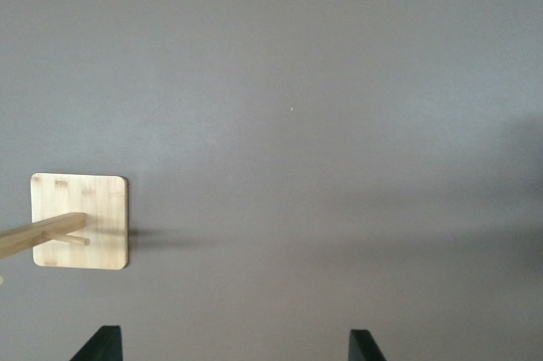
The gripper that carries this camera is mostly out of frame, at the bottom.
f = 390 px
How far must the jaws travel forward to reach the level of the wooden peg rack near 34,236, in cm? Digits only.
34.0
From the wrist camera, does the wooden peg rack near 34,236 show up left or right of the gripper?
left
